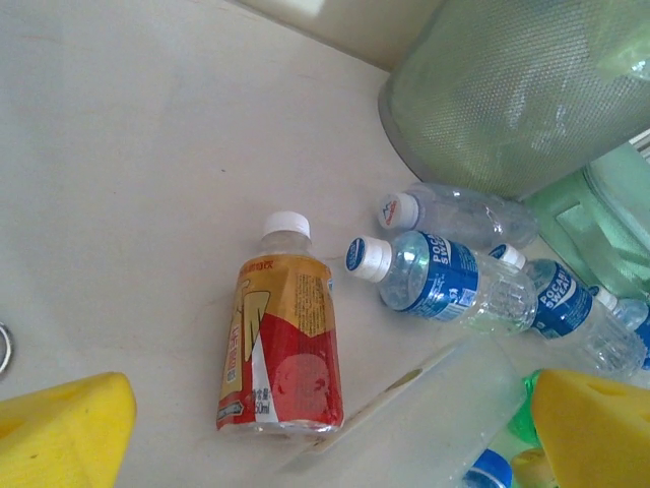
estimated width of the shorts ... Not found
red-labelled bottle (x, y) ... 285,347
